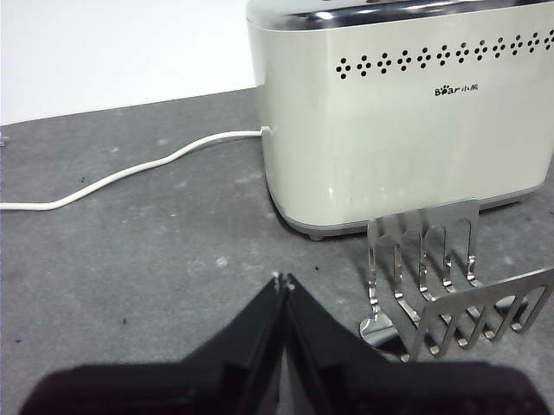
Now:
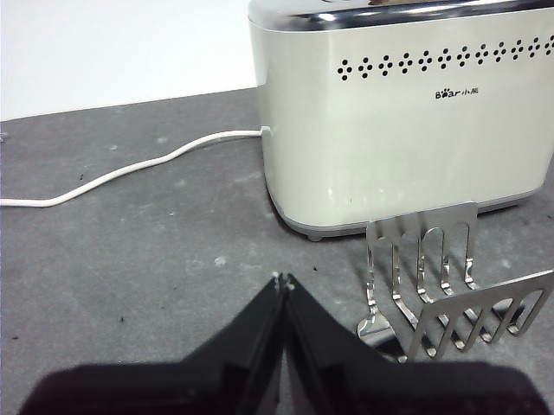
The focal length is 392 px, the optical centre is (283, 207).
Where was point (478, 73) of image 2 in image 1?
[477, 69]
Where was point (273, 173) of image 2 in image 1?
[273, 173]
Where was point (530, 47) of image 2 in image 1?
[529, 43]
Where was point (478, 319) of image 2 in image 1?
[480, 316]
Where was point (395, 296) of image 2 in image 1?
[397, 294]
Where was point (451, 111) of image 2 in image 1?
[451, 108]
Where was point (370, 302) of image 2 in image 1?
[372, 300]
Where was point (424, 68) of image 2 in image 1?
[423, 65]
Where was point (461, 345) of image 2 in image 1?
[464, 343]
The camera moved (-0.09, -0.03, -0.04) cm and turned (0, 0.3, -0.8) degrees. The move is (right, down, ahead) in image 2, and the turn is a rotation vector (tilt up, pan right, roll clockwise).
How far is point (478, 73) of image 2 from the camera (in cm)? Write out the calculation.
Same point in image 1: (477, 69)
Lens distortion: small
With the camera's turn undone = (477, 69) rotated by (0, -0.3, 0.8) degrees = (476, 72)
Parallax in x = 476 − 478 = -2 px, too small to triangulate
Estimated depth ≈ 26.5 cm
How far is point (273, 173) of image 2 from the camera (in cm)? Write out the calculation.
Same point in image 1: (273, 173)
Lens distortion: small
With the camera's turn undone = (273, 173) rotated by (0, -0.3, 0.8) degrees = (271, 173)
Parallax in x = 271 − 273 = -2 px, too small to triangulate
Estimated depth ≈ 33.9 cm
